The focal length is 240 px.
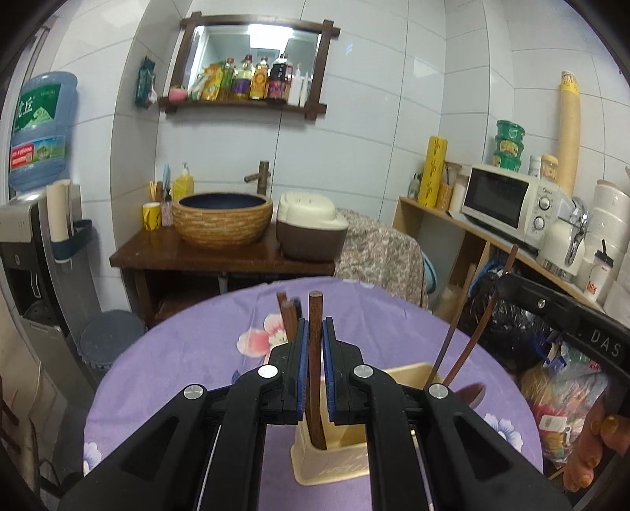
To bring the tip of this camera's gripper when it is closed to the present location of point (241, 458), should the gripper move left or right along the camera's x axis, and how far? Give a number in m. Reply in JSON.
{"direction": "left", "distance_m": 0.018}

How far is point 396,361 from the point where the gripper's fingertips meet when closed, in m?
0.351

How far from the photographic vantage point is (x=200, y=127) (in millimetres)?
881

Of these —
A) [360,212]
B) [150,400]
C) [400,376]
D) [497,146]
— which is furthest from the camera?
[360,212]

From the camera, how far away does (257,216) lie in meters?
0.759

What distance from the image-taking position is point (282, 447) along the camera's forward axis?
24.4 cm

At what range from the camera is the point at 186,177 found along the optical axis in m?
0.913

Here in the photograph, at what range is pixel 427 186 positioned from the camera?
1046 mm

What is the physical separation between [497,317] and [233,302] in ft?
2.517

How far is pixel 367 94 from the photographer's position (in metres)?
0.974

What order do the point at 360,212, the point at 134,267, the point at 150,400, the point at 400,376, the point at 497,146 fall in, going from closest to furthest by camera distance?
the point at 400,376, the point at 150,400, the point at 134,267, the point at 497,146, the point at 360,212

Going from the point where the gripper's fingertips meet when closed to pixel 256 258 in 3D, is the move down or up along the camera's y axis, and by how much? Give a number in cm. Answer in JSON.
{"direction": "up", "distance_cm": 5.0}

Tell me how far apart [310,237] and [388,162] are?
75.6 cm

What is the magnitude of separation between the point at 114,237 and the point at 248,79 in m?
0.819

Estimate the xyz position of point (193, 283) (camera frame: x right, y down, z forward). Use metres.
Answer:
(-0.566, 0.092, 1.018)

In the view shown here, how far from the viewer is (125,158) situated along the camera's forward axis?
61.1 cm

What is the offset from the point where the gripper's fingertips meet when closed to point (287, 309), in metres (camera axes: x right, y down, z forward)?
(-0.016, -0.007, 0.010)

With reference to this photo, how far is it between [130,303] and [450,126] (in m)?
1.767

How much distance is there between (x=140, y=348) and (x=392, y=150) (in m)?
1.315

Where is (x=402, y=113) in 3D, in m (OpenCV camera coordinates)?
(0.463, -0.806, 1.048)

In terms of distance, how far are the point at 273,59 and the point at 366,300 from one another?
108.8 cm

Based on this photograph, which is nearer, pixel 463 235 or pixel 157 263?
pixel 157 263

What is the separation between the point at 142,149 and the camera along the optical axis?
2.401 feet

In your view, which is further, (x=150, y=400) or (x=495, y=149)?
(x=495, y=149)

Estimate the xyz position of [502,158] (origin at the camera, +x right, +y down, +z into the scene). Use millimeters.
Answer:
(787, -446, 718)

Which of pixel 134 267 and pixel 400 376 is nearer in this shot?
pixel 400 376

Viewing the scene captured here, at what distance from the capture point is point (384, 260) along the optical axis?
2.665 ft
